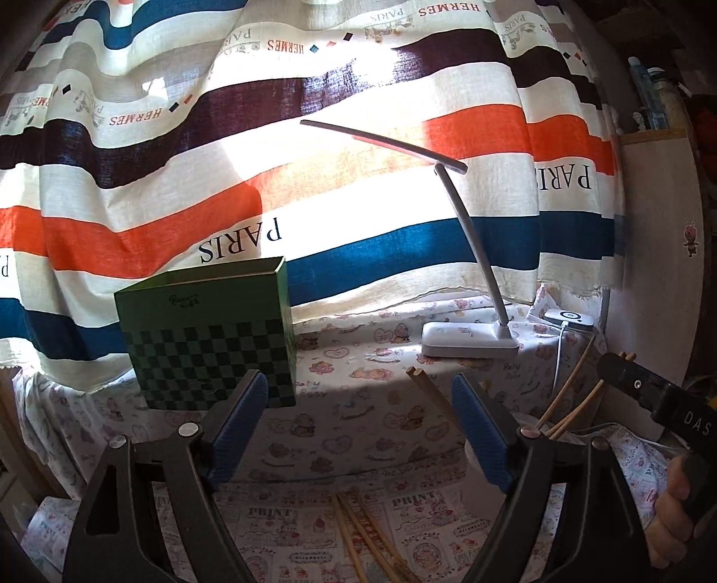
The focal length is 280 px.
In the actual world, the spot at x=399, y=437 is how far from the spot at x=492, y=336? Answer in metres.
Straight line: 0.177m.
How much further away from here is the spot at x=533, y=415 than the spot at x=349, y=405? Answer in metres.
0.073m behind.
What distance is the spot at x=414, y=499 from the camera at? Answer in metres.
Somewhere near 0.267m.
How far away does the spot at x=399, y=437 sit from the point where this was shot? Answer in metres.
Estimated at 0.315m.
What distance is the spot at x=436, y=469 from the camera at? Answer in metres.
That's 0.312m.
